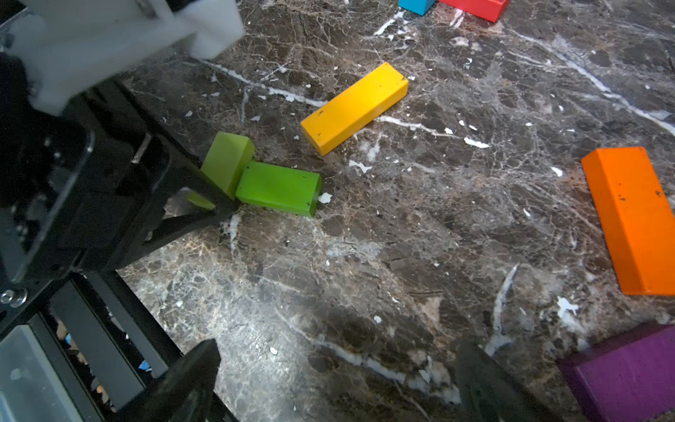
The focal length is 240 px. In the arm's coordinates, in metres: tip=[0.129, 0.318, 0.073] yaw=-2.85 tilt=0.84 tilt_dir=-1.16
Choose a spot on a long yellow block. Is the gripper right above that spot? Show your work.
Long yellow block: pixel (378, 91)
Going straight down, the gripper lands at: (348, 338)
Error right in the picture: about 0.027 m
Error up in the picture: about 0.171 m
Picture right, in the arm's axes = (cos(yaw), sin(yaw)) = (cos(-2.85), sin(-2.85)) = (-0.958, -0.287)
Picture up, in the arm's axes = (-sin(yaw), cos(yaw)) = (0.287, -0.958)
Move = error right * picture right + error up * picture up = 0.027 * (-0.958, -0.287) + 0.171 * (0.287, -0.958) = (0.023, -0.172) m
Target = tip + move = (0.129, 0.318) + (0.023, -0.172) = (0.152, 0.146) m
Distance to move = sqrt(0.023^2 + (-0.172)^2) = 0.174 m
Lined up (within 0.02 m)? 0.174 >= 0.02, so no
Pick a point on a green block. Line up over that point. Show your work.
Green block: pixel (272, 186)
Going straight down, the gripper lands at: (348, 338)
Error right in the picture: about -0.055 m
Error up in the picture: about 0.096 m
Picture right, in the arm's axes = (cos(yaw), sin(yaw)) = (cos(-2.85), sin(-2.85)) = (-0.958, -0.287)
Picture up, in the arm's axes = (-sin(yaw), cos(yaw)) = (0.287, -0.958)
Move = error right * picture right + error up * picture up = -0.055 * (-0.958, -0.287) + 0.096 * (0.287, -0.958) = (0.080, -0.076) m
Target = tip + move = (0.129, 0.318) + (0.080, -0.076) = (0.209, 0.242) m
Distance to move = sqrt(0.080^2 + (-0.076)^2) = 0.110 m
Lined up already (within 0.02 m)? 0.110 >= 0.02, so no
